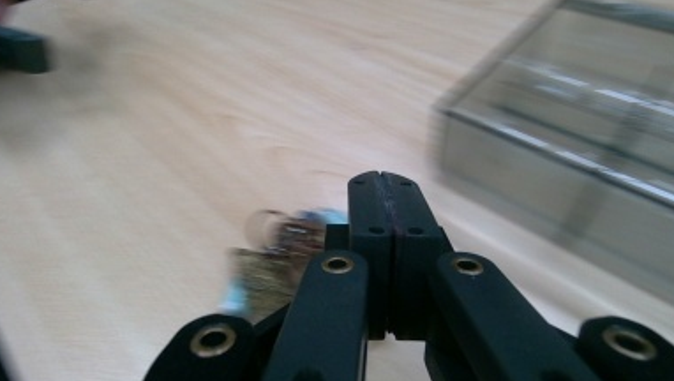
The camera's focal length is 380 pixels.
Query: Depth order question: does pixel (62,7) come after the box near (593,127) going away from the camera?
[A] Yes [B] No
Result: [A]
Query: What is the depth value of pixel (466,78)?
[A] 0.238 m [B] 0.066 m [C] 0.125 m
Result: [A]
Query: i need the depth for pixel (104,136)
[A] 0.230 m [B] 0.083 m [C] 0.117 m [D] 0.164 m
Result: [A]
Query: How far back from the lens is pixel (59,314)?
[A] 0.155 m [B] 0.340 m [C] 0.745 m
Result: [A]
